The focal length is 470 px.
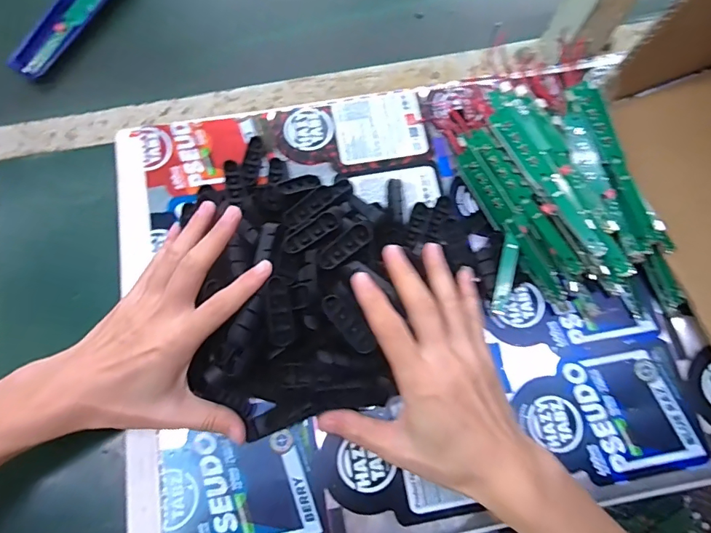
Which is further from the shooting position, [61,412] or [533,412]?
[533,412]

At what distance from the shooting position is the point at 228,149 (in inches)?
16.31

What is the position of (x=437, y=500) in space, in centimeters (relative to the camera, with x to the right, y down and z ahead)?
(5.9, 17.0, 34.2)

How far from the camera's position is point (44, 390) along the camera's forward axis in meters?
0.31

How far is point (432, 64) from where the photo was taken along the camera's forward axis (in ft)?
1.53

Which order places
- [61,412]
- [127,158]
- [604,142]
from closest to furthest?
[61,412], [604,142], [127,158]

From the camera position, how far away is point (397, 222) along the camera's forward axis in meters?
0.40

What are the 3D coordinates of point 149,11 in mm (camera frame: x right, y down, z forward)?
(-215, -267, 484)

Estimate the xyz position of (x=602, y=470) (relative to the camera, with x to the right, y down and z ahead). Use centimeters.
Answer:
(18.4, 15.2, 35.0)

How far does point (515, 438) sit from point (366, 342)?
11.6 centimetres

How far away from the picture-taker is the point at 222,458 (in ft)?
1.14

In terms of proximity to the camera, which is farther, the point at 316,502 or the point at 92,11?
the point at 92,11

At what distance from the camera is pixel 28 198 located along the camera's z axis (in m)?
0.41

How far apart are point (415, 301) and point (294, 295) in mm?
86

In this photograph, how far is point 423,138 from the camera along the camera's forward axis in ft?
1.42

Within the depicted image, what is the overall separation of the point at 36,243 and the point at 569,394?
463mm

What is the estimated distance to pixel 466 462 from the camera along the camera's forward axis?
305 millimetres

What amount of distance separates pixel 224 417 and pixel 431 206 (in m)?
0.24

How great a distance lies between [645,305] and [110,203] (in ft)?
1.53

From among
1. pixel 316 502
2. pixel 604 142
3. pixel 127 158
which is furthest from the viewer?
pixel 127 158

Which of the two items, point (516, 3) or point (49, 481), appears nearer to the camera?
point (49, 481)

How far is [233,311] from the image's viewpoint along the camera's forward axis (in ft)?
1.07

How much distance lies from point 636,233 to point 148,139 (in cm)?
42.3
